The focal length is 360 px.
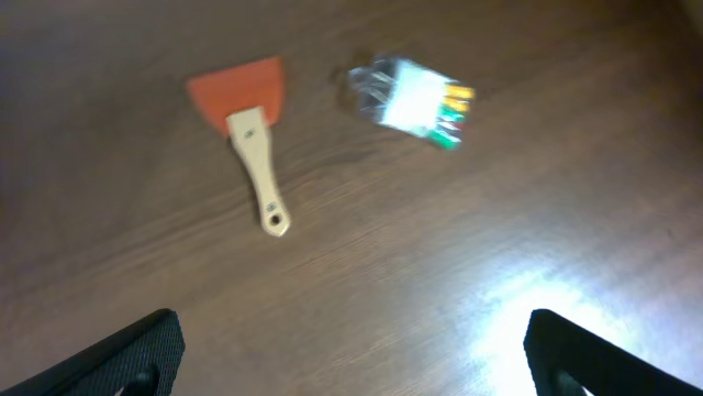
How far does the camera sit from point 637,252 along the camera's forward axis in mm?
388

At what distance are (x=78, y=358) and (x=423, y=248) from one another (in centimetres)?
33.2

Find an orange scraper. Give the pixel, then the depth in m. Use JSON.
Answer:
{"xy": [247, 121], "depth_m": 0.356}

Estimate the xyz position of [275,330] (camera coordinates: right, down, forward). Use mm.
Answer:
(-73, 133, 354)

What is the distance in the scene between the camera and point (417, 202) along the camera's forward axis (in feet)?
1.237

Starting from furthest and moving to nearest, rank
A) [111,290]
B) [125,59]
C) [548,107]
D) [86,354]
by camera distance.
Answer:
[548,107] → [125,59] → [111,290] → [86,354]

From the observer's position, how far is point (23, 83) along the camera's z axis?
14.26 inches

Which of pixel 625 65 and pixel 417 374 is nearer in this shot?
pixel 417 374

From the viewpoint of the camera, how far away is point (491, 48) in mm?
401

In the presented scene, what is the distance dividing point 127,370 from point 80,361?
0.011 meters

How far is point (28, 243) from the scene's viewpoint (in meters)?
0.346

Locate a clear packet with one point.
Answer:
(412,99)

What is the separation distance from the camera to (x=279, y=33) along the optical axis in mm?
386

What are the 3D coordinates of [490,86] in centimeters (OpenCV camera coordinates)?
(15.9, -12.3, 39.6)

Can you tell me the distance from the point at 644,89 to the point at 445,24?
0.800 feet

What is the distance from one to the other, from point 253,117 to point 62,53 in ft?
0.707

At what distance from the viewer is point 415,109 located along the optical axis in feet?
1.168

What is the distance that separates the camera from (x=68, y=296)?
13.53 inches

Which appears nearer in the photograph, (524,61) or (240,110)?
(240,110)
